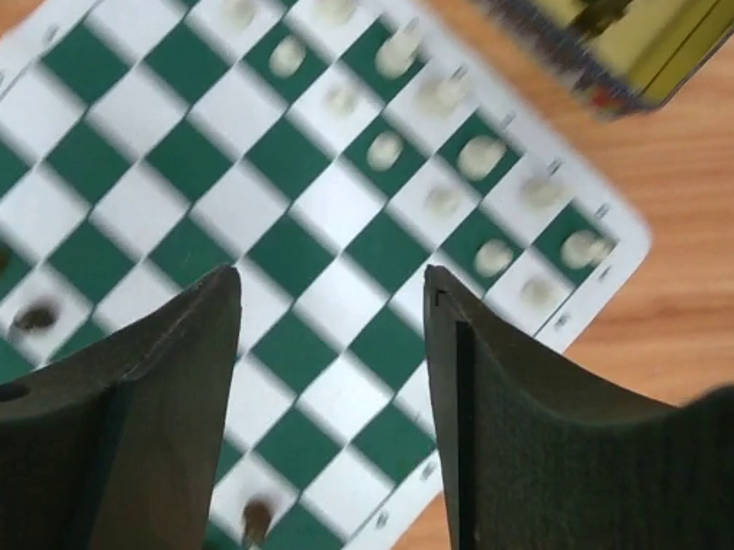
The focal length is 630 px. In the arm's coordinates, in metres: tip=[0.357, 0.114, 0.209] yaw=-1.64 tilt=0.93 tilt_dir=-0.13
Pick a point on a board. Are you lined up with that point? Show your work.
Board: pixel (145, 151)
Where the gripper would land if it went straight down: (317, 254)
Error right in the picture ≈ -0.091 m
Error up in the picture ≈ 0.055 m
Picture right, in the arm's axes = (cos(yaw), sin(yaw)) = (cos(-1.64), sin(-1.64)) = (-0.069, -0.998)
Picture up, in the arm's axes = (-sin(yaw), cos(yaw)) = (0.998, -0.069)
Move = error right · picture right + error up · picture up = -0.091 · (-0.069, -0.998) + 0.055 · (0.998, -0.069) = (0.061, 0.087) m
Target = tip + move = (0.357, 0.114) + (0.061, 0.087) = (0.418, 0.201) m
Length of the move = √(0.061² + 0.087²) = 0.106 m
Lined up (within 0.02 m)? 0.106 ≥ 0.02, so no
